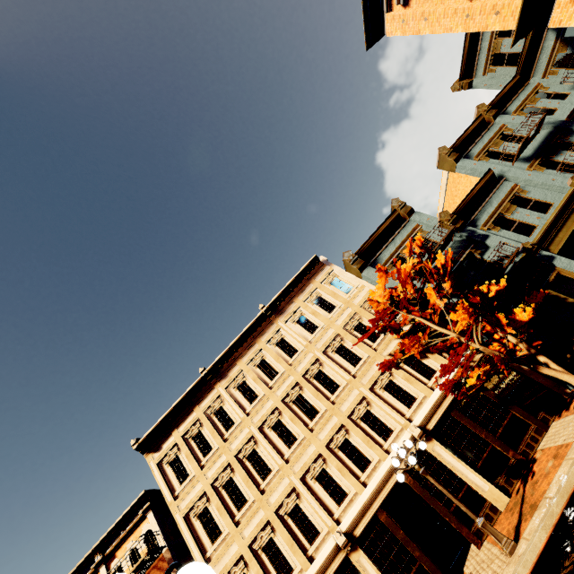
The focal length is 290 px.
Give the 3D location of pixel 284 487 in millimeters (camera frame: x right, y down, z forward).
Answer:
(-99, 8861, 12688)

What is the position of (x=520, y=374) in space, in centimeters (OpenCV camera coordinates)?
(995, 373, 1223)

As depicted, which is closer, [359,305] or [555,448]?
[555,448]

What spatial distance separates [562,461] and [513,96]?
2446 centimetres

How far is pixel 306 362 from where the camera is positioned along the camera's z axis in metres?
15.5

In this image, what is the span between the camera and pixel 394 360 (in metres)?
12.4

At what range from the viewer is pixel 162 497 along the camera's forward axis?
16.5 metres

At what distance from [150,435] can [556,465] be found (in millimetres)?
17152

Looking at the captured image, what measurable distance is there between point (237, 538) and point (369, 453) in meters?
6.65

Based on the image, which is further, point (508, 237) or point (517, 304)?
point (508, 237)

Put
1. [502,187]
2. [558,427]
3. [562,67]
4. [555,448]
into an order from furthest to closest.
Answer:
[562,67] → [502,187] → [558,427] → [555,448]

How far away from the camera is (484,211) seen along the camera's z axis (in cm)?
1661

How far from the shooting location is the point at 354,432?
1291 centimetres

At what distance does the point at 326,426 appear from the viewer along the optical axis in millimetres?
13477

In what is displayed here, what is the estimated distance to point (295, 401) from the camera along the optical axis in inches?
578

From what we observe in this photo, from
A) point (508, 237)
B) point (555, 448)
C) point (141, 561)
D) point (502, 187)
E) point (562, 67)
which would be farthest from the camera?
point (562, 67)

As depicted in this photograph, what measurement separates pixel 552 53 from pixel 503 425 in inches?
969

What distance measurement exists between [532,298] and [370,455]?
9.23m

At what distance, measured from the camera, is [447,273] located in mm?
12516

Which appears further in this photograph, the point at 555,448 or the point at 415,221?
the point at 415,221

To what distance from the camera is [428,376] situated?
1336 cm

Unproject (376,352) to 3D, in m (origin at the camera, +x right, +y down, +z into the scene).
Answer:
(4.51, 3.33, 14.49)

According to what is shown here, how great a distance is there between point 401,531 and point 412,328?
827cm
